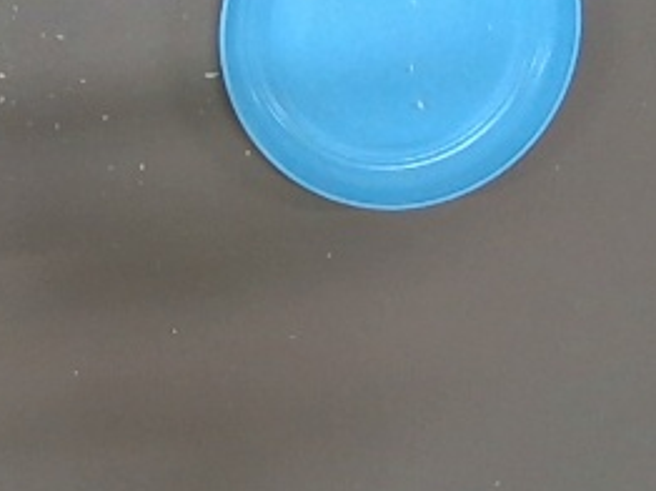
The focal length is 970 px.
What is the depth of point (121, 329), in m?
0.605
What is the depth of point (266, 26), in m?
0.543
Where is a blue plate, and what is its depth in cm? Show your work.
Pixel: (401, 16)
Endpoints: (221, 28), (579, 28)
Size in the image = 579 − 221 = 358 px
True size ≈ 19.8 cm
Depth = focal length × true size ÷ size in the image = 970 × 19.8 ÷ 358 = 53.6 cm
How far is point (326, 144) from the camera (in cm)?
56.3
